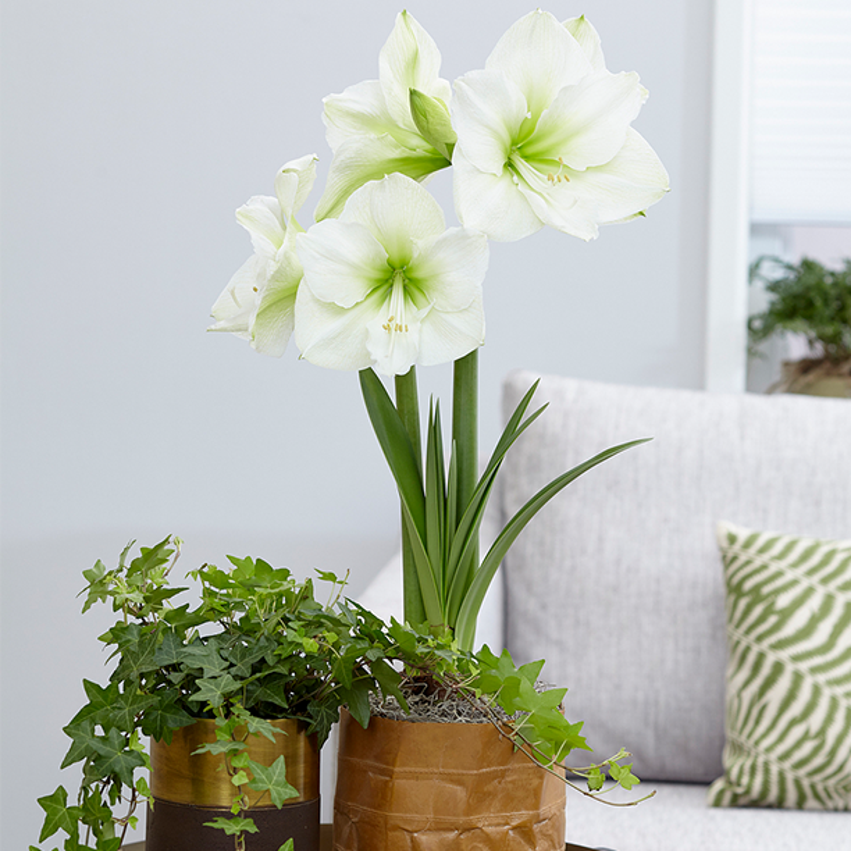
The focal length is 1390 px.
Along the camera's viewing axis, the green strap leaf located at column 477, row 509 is 121 centimetres out.
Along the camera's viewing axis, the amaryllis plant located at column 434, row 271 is 112 centimetres out.
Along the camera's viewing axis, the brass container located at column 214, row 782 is 114 centimetres out.
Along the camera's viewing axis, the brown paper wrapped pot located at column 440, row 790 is 113 centimetres out.
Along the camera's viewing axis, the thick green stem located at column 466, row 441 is 123 centimetres out.
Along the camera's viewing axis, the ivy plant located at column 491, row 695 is 117 centimetres out.
